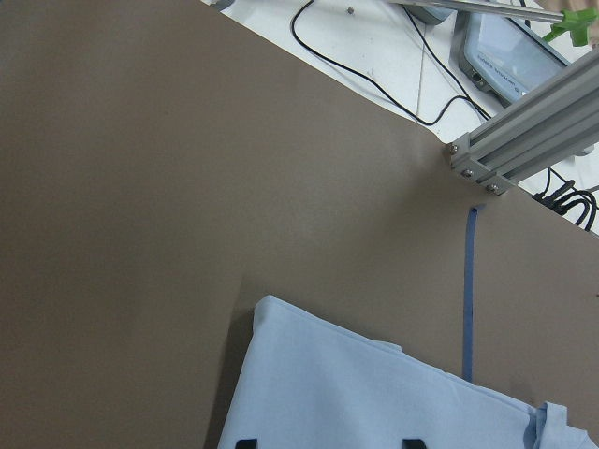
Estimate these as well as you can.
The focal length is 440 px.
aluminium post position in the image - x=524, y=140
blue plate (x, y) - Not in view.
